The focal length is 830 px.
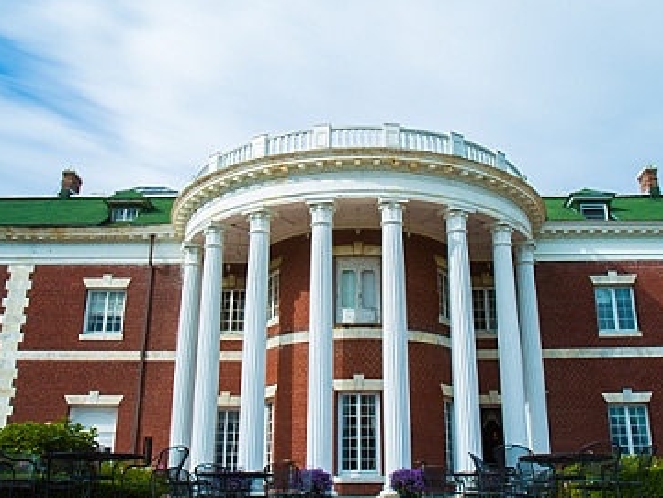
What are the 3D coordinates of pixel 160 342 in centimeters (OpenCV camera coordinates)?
(-562, 310, 2781)

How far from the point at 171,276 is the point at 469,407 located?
12.0m

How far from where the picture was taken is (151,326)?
28027 mm

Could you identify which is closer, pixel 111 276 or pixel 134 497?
pixel 134 497

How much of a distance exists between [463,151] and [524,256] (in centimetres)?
435

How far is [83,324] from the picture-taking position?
1119 inches

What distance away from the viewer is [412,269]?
25389 mm

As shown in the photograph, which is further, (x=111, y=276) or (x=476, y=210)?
(x=111, y=276)

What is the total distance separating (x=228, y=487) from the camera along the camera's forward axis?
47.2 ft

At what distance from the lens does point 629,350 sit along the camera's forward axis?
88.8ft

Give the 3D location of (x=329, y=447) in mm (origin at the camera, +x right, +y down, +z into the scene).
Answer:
(-20, 4925, 20724)

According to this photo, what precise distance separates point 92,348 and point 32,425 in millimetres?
6439

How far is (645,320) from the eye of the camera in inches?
1080

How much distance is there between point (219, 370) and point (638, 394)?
13.5m

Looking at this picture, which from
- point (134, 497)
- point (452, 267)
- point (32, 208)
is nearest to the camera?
point (134, 497)

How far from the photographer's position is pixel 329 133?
22700 mm

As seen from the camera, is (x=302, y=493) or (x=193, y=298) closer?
(x=302, y=493)

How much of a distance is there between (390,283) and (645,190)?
61.1 ft

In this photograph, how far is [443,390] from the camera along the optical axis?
25100mm

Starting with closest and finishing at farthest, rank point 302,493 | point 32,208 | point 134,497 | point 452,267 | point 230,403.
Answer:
point 134,497, point 302,493, point 452,267, point 230,403, point 32,208

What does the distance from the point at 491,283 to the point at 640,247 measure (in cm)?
549

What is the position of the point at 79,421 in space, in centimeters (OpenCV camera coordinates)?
(-811, 559, 2739)

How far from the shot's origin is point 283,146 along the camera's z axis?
2313 cm
